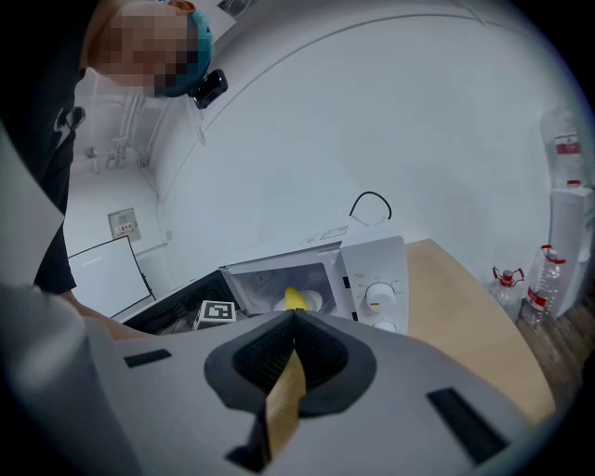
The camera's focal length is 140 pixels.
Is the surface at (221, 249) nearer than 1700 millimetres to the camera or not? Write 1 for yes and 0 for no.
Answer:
1
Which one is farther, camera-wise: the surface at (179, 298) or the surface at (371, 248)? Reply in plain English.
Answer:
For the surface at (179, 298) versus the surface at (371, 248), the deeper object is the surface at (179, 298).
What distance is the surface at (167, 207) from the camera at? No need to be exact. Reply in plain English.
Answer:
The surface at (167, 207) sits 1512 millimetres from the camera.
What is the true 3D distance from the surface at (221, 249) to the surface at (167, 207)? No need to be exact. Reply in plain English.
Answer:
The distance of the surface at (221, 249) from the surface at (167, 207) is about 1288 millimetres.
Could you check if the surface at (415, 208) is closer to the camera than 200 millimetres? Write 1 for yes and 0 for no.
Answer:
0
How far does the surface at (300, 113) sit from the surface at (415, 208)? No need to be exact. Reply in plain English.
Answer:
Measured point to point, the surface at (415, 208) and the surface at (300, 113) are 739 millimetres apart.
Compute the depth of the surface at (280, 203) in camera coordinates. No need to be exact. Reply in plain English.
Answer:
Looking through the camera, the surface at (280, 203) is about 796 millimetres away.
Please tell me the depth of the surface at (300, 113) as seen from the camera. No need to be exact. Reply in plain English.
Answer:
The distance from the camera to the surface at (300, 113) is 601 millimetres.
